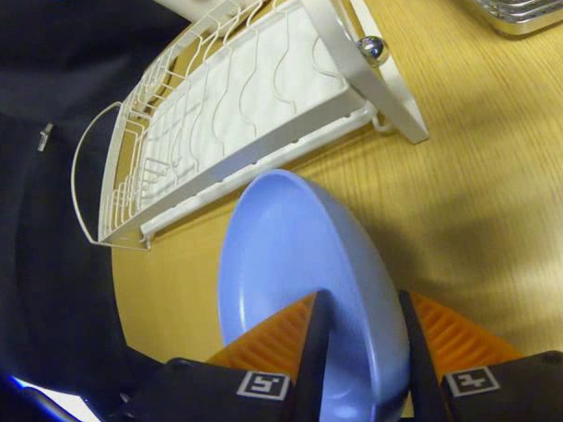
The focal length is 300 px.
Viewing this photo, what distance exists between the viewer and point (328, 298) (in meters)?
0.150

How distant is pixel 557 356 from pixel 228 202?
0.890ft

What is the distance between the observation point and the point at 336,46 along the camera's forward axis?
90 mm

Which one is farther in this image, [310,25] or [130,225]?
[130,225]

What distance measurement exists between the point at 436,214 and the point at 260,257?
125 millimetres

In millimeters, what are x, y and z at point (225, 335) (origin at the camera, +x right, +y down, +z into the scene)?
(-50, 112, 218)

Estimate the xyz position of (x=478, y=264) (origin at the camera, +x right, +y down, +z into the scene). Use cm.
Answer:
(10.1, 3.6, 13.2)

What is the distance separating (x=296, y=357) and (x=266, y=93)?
0.833ft

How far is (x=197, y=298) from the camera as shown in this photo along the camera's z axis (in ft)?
0.986

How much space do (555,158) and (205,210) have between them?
300 mm

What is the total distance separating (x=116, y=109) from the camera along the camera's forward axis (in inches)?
33.17

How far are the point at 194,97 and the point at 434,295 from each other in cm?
37.9

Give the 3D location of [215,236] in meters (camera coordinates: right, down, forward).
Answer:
(-0.065, 0.029, 0.289)

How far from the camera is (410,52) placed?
0.181m

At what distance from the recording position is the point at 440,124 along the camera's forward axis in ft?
0.518

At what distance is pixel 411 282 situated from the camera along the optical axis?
6.25 inches

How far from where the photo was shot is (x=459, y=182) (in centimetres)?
14.6

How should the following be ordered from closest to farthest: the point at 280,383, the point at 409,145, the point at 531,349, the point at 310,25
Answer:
the point at 280,383 → the point at 531,349 → the point at 409,145 → the point at 310,25

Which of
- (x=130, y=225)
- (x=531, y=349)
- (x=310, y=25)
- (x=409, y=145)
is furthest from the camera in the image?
(x=130, y=225)

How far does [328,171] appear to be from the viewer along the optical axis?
0.213 metres

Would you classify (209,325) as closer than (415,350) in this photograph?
No

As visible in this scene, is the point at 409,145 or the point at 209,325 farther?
the point at 209,325

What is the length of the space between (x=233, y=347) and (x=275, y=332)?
0.020 metres
